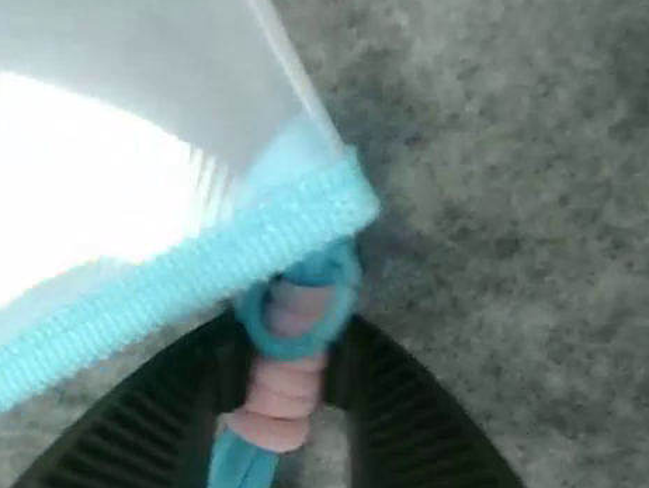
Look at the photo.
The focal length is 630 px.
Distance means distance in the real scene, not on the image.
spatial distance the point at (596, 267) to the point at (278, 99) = 2.6 inches
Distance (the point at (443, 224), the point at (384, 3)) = 1.6 inches
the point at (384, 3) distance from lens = 4.3 inches
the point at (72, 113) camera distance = 4.3 inches
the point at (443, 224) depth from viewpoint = 4.6 inches
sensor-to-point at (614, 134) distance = 4.5 inches
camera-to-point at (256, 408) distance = 4.7 inches
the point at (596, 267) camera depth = 4.7 inches
